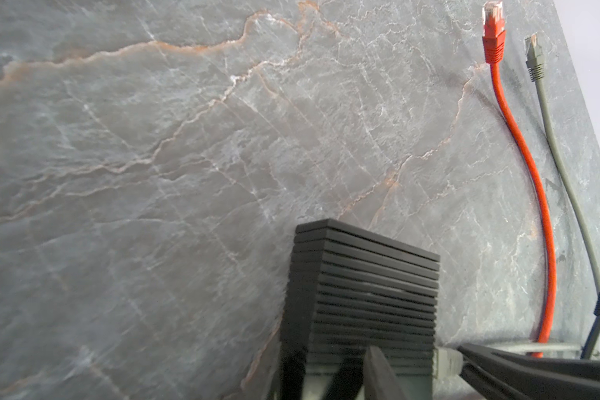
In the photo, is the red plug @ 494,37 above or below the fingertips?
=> Above
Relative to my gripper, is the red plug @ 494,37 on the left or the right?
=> Right
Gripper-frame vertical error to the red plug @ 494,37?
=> Up 11.3 centimeters
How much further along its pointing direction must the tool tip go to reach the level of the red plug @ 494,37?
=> 18.1 centimeters
